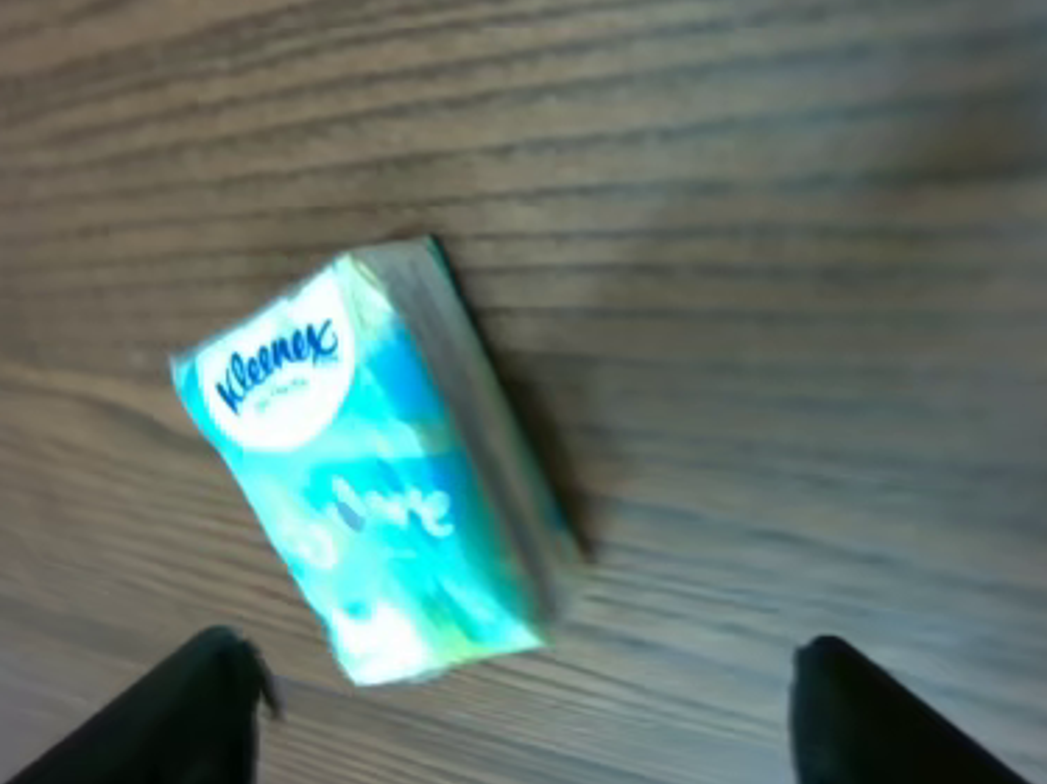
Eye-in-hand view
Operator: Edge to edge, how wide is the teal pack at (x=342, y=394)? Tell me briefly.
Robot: For the teal pack at (x=342, y=394), the width is 0.05 meters.
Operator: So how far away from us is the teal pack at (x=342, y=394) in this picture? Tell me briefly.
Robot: In camera coordinates, the teal pack at (x=342, y=394) has a depth of 0.15 meters.
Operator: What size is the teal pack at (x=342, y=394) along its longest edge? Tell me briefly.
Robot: Physically, the teal pack at (x=342, y=394) is about 0.07 meters in length.
